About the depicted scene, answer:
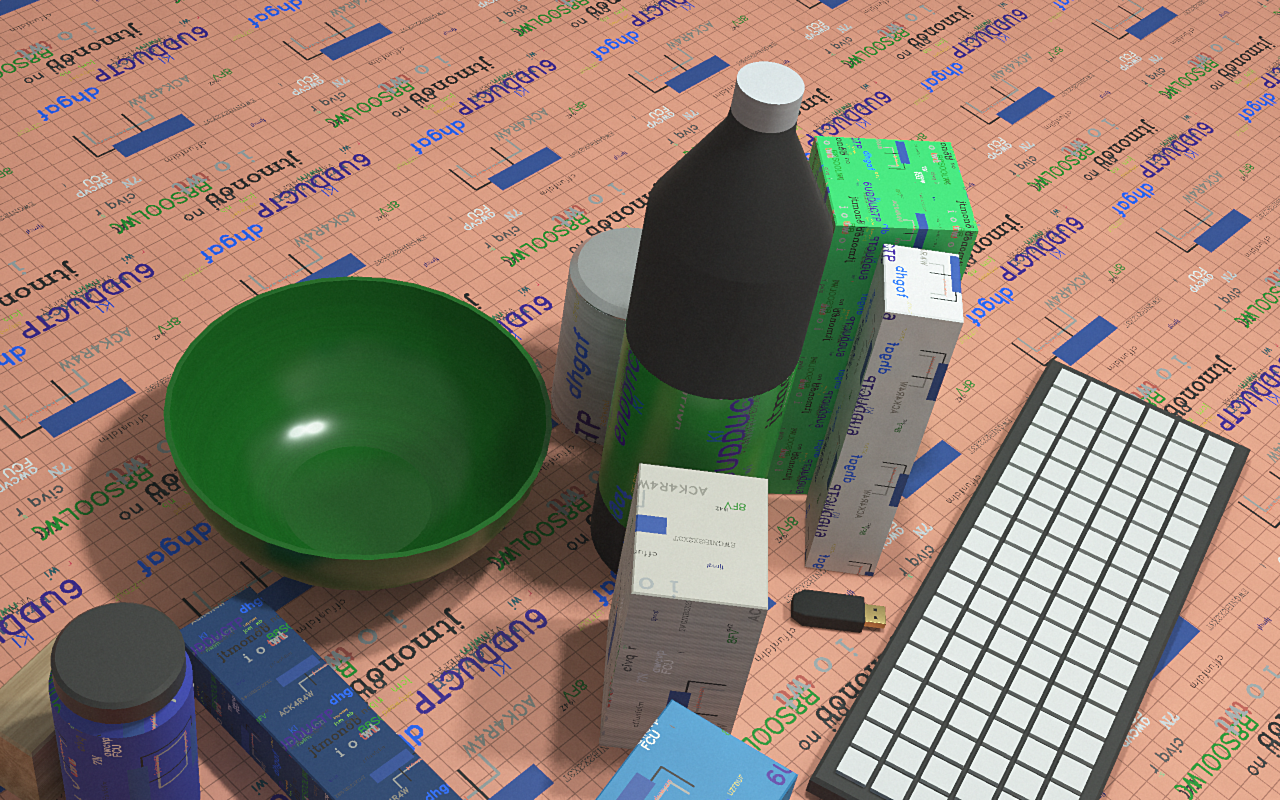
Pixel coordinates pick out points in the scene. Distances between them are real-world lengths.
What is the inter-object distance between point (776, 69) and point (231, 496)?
0.379m

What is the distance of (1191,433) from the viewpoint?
3.740ft

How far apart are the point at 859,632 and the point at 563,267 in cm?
31.4

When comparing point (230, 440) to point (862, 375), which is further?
point (230, 440)

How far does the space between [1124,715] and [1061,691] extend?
35 mm

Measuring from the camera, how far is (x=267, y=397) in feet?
3.444

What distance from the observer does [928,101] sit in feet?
4.464

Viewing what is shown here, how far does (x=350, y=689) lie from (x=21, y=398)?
289mm

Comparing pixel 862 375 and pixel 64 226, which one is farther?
pixel 64 226

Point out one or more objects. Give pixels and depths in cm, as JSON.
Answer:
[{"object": "keyboard", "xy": [1041, 607], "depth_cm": 103.3}, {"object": "jar", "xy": [124, 706], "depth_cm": 79.3}]

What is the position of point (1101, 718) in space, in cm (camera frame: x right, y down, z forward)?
(23.9, 16.5, 98.7)

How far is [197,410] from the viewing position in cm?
100.7

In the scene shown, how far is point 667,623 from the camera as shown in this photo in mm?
879

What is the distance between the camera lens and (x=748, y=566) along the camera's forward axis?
883mm

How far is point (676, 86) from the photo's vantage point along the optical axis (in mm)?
1334

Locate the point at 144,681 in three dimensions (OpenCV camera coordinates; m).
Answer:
(-0.208, 0.118, 0.800)

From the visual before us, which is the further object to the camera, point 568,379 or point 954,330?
point 568,379

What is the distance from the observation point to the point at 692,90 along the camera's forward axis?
4.374ft
